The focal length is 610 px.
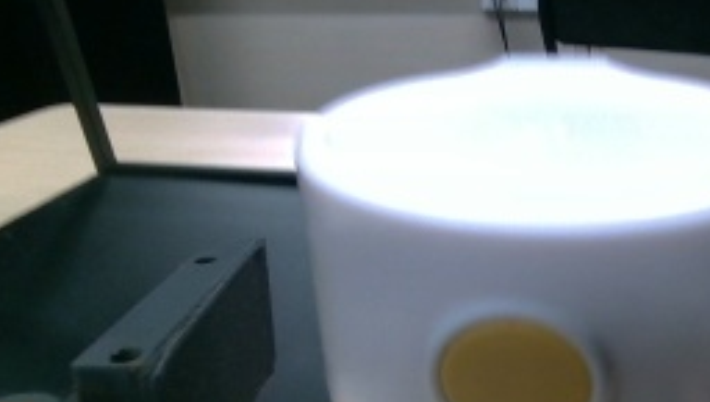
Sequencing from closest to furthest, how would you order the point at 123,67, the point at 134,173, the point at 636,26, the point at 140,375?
the point at 140,375, the point at 134,173, the point at 636,26, the point at 123,67

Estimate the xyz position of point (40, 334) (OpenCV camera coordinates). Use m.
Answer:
(-0.162, 0.070, 0.336)

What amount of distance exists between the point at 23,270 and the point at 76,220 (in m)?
0.07

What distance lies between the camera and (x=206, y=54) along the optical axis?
1.81 metres

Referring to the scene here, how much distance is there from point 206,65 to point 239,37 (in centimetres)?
14.4

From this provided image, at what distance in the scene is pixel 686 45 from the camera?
0.91 meters

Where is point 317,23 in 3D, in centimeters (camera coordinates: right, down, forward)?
(-9.3, -47.1, 166.5)

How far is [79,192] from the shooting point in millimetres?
534

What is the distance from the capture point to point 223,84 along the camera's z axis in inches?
72.36

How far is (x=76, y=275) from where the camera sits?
39.4cm

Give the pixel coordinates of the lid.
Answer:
(550, 248)

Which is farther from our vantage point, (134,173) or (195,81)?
(195,81)

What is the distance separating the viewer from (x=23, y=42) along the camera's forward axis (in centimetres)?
152.5

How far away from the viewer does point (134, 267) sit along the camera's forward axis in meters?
0.40

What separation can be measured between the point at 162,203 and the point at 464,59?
3.980ft

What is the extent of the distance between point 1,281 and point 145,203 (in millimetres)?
121

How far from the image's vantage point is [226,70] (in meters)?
1.81

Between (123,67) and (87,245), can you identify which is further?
(123,67)
